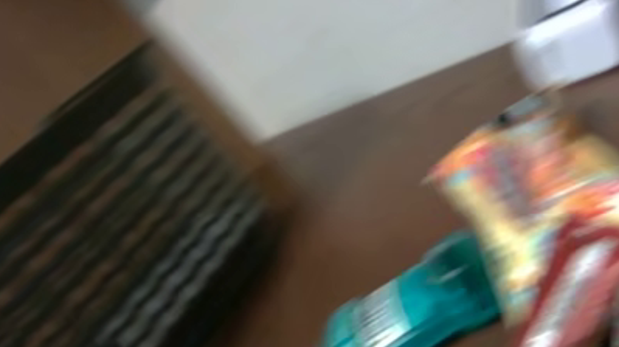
Q: Nearer to camera: the point at <272, 42>, or the point at <436, 234>?
A: The point at <436, 234>.
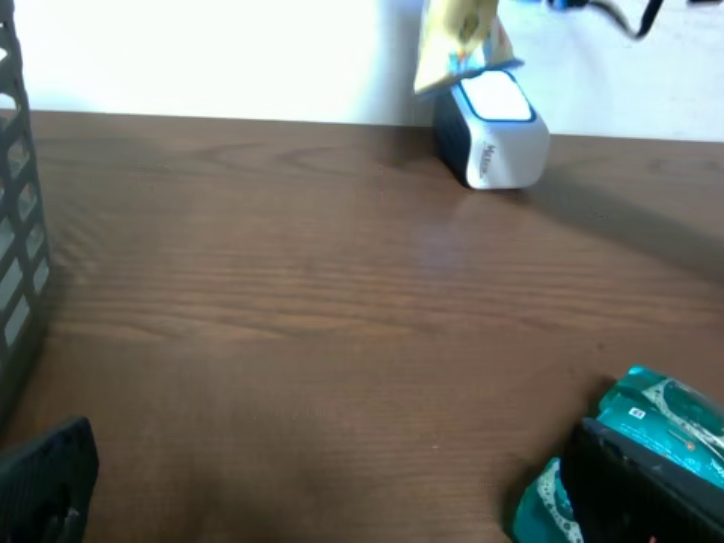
Q: Nearer to camera: the point at <115, 519>, or the point at <477, 312>?
A: The point at <115, 519>.
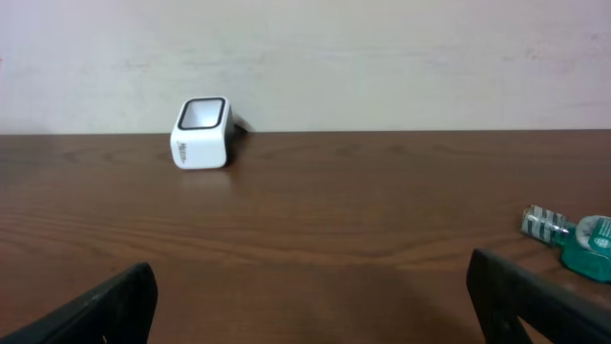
Q: Nearer to camera: the point at <250, 66>, or the point at <529, 278>?
A: The point at <529, 278>.
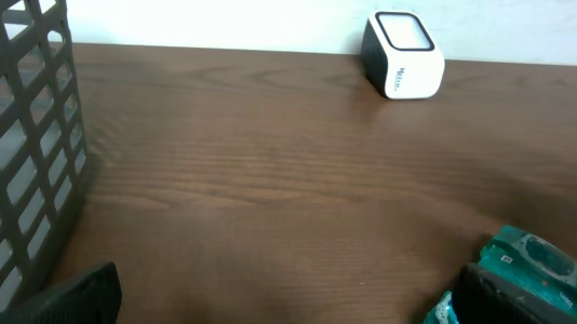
Q: Nearer to camera: the point at <418, 175>, or the point at <557, 28>?
A: The point at <418, 175>.
